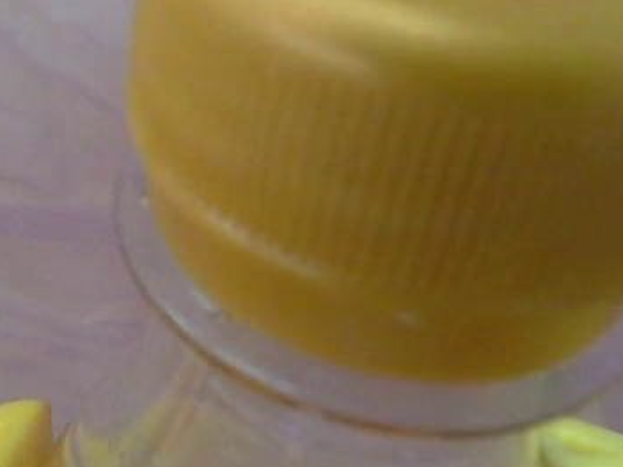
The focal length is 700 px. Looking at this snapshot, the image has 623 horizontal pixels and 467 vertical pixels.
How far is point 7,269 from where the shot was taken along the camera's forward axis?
0.18 metres

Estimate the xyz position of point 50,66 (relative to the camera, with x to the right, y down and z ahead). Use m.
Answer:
(-0.051, -0.033, 0.133)

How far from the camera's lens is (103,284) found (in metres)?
0.21

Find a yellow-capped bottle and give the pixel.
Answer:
(457,89)

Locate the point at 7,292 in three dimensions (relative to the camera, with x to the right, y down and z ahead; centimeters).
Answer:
(-8.3, 1.6, 18.6)

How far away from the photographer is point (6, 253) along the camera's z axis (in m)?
0.18

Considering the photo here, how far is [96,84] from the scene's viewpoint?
14.2 cm

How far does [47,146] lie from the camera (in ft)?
0.51

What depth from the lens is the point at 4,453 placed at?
0.08 m

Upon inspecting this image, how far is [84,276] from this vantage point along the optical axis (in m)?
0.20

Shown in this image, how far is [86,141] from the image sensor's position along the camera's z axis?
0.16 m
